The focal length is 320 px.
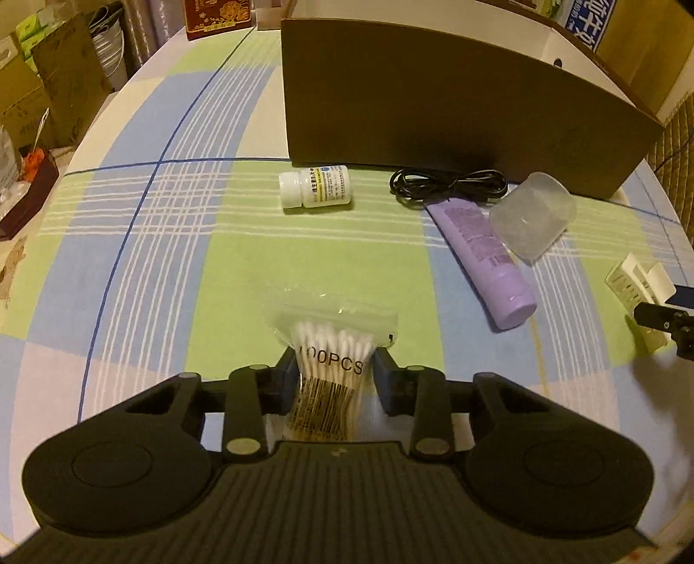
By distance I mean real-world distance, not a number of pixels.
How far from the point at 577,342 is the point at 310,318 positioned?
187 millimetres

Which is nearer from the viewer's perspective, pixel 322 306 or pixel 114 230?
pixel 322 306

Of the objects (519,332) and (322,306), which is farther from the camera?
(519,332)

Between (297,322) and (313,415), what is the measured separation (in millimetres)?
44

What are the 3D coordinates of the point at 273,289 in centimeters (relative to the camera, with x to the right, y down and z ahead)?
(-3.9, 0.8, 19.0)

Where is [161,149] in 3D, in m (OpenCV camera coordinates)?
(-0.161, -0.115, 0.247)

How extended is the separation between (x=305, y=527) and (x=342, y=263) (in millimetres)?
169

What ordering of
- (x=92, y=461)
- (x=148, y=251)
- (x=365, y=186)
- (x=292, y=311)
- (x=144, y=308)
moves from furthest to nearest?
(x=365, y=186) > (x=148, y=251) > (x=144, y=308) > (x=292, y=311) > (x=92, y=461)

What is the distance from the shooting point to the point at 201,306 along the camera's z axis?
0.594 ft

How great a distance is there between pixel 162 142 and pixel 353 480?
0.306 meters

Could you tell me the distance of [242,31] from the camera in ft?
1.259

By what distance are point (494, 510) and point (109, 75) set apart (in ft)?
4.958

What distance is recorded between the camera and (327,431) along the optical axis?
0.403 ft

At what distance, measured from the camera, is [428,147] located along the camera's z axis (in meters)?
0.222

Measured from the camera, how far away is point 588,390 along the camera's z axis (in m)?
0.163

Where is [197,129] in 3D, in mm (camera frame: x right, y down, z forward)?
(-132, -136, 259)

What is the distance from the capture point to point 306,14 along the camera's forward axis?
0.263 metres

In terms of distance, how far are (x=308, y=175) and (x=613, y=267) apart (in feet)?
0.913

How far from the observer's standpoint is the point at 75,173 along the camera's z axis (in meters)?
0.232

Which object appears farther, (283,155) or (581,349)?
(283,155)

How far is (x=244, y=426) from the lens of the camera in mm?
68

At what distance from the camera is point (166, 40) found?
3.231 ft

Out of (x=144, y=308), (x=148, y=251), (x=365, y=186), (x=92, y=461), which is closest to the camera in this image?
(x=92, y=461)
